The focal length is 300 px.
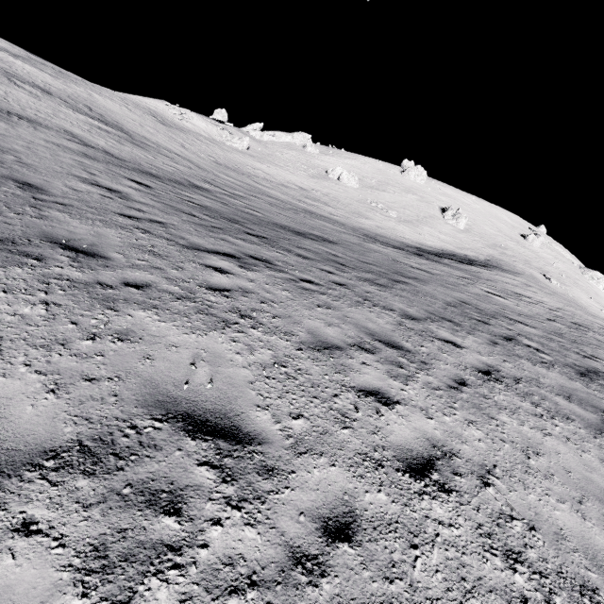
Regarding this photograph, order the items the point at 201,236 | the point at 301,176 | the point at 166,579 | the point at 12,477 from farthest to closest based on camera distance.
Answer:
the point at 301,176
the point at 201,236
the point at 12,477
the point at 166,579

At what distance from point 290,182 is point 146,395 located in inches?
1984

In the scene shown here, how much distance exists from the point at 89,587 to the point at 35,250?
4.62 metres

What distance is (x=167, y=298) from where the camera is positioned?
4.57 meters

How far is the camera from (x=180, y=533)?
2.01m

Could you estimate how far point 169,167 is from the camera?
20.5 metres

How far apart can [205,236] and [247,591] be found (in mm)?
7903

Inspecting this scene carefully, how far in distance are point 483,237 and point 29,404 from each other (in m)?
74.9

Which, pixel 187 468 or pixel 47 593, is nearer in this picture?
pixel 47 593

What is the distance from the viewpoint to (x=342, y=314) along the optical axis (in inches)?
255

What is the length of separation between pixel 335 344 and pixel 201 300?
234 cm

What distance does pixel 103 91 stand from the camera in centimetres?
4362

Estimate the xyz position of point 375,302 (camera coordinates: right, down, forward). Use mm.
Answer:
(1979, 13, 8172)

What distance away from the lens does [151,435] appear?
2.53 meters

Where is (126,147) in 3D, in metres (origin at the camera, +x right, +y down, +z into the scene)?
(-11.91, -10.50, 20.55)

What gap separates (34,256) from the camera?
433 cm

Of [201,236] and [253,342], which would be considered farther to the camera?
[201,236]

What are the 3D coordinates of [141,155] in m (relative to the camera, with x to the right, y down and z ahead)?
(-10.81, -9.86, 20.28)

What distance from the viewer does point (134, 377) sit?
2.99 meters

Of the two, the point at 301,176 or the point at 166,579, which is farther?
the point at 301,176

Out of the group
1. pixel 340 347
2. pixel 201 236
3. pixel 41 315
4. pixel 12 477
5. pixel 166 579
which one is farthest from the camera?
pixel 201 236

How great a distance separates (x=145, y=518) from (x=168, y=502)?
0.53 feet

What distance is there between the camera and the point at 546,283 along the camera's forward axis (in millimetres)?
47906
